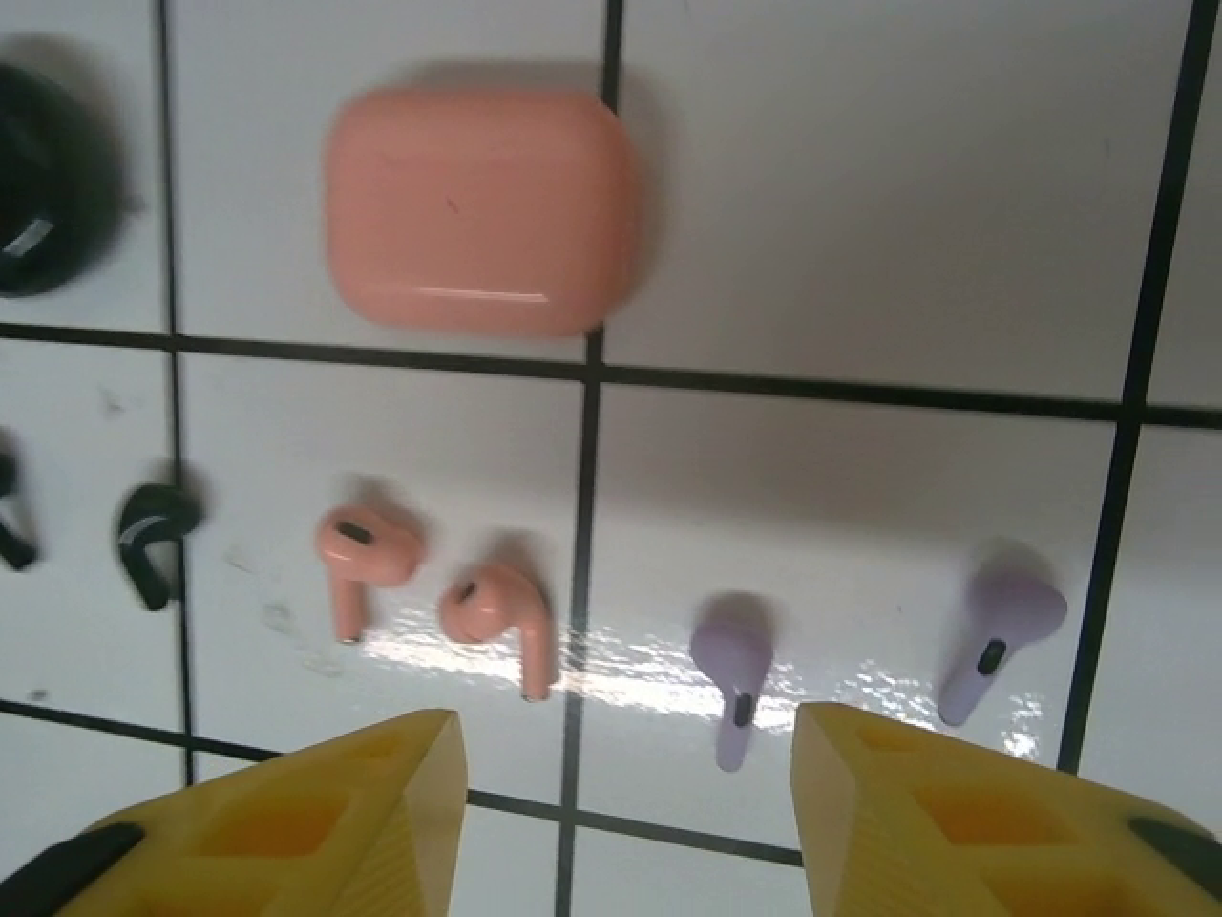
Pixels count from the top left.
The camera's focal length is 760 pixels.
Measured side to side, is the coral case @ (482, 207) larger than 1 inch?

Yes.

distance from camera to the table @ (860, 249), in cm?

About 14.0 centimetres.

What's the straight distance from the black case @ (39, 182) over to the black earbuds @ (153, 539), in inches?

About 3.2 inches.

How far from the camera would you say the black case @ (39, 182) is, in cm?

About 16.0 centimetres.

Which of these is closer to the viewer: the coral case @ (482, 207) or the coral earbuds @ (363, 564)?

The coral case.

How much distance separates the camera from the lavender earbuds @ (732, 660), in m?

About 0.155 metres.

